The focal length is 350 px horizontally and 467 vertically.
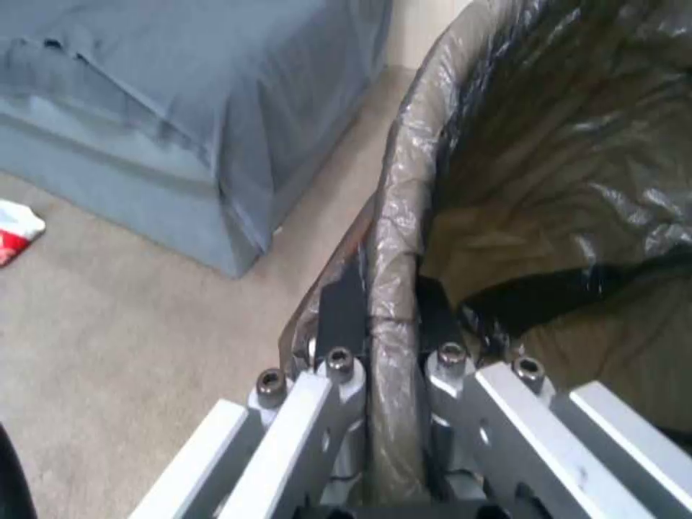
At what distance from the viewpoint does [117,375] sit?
0.549 m

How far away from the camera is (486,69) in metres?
0.142

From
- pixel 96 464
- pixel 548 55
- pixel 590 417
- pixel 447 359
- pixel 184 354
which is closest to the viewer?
pixel 590 417

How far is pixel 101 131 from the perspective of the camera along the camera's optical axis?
21.54 inches

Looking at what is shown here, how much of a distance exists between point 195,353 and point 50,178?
52.8 centimetres

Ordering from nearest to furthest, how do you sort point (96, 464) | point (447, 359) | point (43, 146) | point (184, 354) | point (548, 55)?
point (447, 359) → point (548, 55) → point (96, 464) → point (184, 354) → point (43, 146)

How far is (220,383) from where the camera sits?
1.799 ft

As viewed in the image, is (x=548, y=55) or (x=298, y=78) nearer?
(x=548, y=55)

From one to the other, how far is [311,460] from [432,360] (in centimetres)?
4.2

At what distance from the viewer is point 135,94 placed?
47.9 cm

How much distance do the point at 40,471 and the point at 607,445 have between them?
63.4 cm

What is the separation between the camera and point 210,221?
22.89 inches

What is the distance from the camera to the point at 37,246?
0.726 meters

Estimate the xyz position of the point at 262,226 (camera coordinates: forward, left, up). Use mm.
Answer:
(523, 122, 42)

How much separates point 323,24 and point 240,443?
2.188ft

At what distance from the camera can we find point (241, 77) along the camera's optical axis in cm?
49.9

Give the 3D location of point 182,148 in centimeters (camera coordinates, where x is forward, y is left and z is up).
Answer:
(50.2, 23.1, 12.4)

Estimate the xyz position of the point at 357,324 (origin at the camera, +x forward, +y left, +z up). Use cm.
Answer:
(11.3, -0.4, -1.4)

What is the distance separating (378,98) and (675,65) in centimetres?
93.1

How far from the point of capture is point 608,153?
197 millimetres

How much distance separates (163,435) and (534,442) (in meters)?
0.542

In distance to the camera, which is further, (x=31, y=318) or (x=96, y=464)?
(x=31, y=318)

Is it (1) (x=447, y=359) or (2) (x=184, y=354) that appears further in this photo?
(2) (x=184, y=354)
